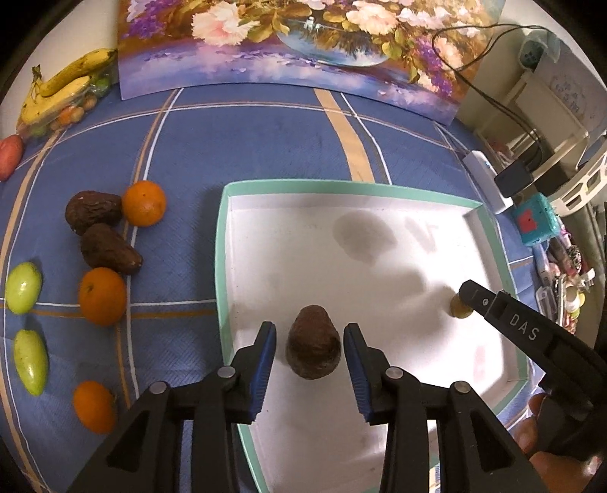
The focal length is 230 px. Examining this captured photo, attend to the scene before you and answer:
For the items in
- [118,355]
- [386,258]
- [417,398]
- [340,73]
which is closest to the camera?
[417,398]

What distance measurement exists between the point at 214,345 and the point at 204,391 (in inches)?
2.86

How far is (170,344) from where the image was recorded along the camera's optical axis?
12.5cm

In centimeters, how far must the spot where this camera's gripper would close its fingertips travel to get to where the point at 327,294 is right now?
3.7

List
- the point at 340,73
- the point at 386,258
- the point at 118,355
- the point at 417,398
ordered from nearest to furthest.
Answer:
1. the point at 417,398
2. the point at 118,355
3. the point at 386,258
4. the point at 340,73

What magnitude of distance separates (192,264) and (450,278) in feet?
0.740

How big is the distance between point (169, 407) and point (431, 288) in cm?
20.5

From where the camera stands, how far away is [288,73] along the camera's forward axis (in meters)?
0.238

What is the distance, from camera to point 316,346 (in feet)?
0.360

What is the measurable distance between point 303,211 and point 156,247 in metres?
0.115

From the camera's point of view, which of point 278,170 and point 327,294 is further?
point 278,170

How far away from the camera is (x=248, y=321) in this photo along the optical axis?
5.57 inches

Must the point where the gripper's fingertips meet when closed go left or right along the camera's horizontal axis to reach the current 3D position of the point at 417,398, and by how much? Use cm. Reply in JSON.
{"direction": "right", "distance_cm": 3.6}

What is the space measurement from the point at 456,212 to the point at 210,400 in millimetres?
289

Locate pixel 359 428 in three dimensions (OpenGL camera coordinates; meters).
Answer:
(0.036, -0.113, -0.131)

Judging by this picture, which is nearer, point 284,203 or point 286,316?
point 286,316

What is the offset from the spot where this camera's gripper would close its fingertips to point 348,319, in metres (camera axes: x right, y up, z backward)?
(0.029, -0.002, -0.028)

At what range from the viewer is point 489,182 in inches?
10.79

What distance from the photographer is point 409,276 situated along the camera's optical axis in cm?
18.4

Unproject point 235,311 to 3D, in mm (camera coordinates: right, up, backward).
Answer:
(-46, -29, -141)

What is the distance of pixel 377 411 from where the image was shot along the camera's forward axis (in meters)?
0.063

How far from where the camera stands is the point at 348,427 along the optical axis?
0.130 meters

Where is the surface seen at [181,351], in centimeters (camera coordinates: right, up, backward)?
(-7.9, -5.4, -12.6)

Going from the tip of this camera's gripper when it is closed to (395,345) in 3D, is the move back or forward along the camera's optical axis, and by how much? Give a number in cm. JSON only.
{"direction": "forward", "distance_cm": 2.9}

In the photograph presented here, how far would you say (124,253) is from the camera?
0.118m

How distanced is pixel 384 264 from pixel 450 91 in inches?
15.20

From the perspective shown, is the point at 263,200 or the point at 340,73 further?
the point at 340,73
